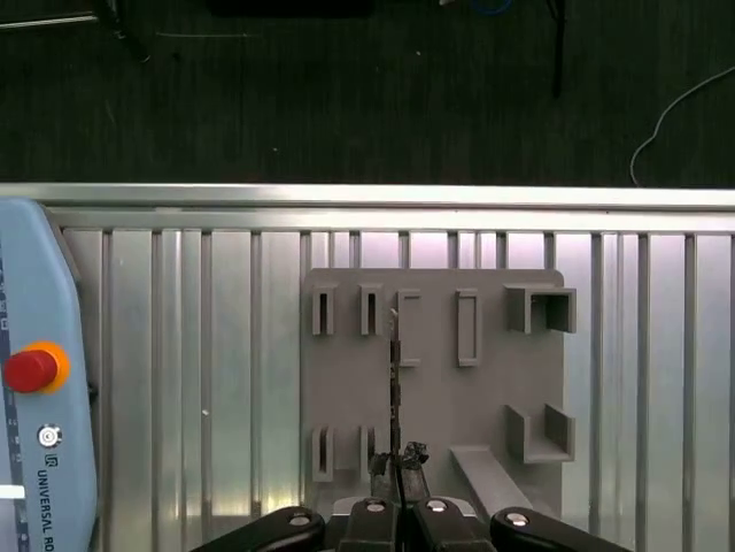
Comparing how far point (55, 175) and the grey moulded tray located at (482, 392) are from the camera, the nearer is the grey moulded tray located at (482, 392).
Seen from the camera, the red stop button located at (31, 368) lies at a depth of 30 cm.
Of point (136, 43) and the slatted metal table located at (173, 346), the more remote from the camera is point (136, 43).
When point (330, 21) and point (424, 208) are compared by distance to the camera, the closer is point (424, 208).
